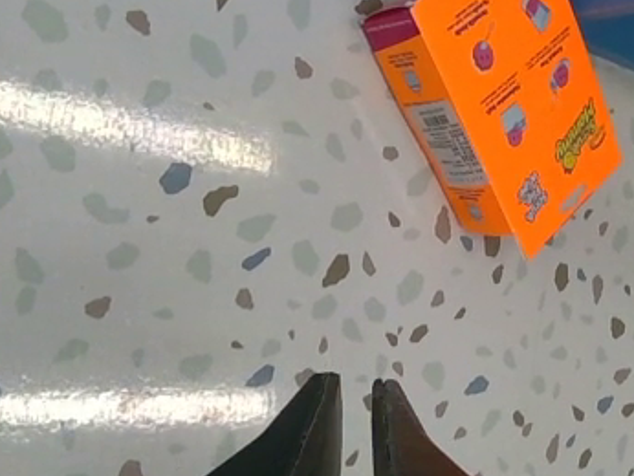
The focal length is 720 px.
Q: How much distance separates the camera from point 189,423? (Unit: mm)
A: 332 mm
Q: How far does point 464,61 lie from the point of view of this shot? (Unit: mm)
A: 343 mm
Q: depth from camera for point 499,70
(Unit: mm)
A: 355 mm
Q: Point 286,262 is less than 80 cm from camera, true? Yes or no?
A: yes
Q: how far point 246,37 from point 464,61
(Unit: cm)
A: 10.3 cm
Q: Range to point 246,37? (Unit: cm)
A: 33.1 cm
